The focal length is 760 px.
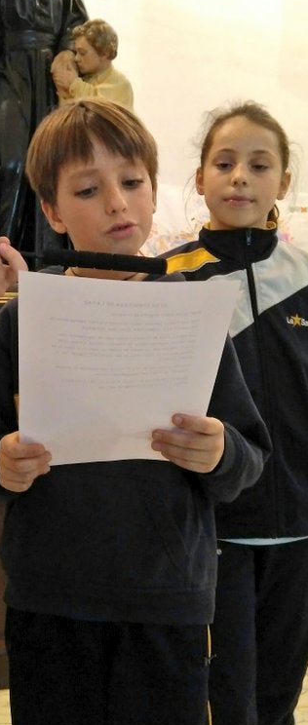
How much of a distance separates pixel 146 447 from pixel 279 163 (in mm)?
646

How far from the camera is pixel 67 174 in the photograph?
2.76 ft

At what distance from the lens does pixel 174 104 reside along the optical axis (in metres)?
5.13

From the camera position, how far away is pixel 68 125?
854mm

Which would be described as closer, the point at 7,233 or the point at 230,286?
the point at 230,286

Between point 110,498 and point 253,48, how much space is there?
5.24m

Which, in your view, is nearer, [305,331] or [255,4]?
[305,331]

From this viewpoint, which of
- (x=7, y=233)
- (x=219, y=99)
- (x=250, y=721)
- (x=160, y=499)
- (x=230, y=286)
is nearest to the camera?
(x=230, y=286)

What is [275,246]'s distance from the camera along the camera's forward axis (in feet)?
4.00

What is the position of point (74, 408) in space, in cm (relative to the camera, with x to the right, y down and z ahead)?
(-7, 4, 69)

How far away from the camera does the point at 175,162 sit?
16.9ft

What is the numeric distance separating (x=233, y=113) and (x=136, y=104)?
401cm

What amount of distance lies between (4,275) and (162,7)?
191 inches

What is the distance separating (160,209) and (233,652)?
4256mm

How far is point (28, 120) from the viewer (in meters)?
2.80

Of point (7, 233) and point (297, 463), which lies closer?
point (297, 463)

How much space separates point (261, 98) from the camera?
544 cm

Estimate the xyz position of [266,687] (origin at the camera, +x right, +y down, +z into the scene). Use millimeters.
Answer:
(164, 473, 1131)

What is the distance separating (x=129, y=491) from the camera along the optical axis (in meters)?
0.80

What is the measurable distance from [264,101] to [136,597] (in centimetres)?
522

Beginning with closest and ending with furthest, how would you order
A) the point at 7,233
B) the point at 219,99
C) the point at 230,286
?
1. the point at 230,286
2. the point at 7,233
3. the point at 219,99

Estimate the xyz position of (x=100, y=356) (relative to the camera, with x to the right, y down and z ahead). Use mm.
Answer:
(-47, -6, 667)

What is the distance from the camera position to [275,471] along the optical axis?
3.63 ft
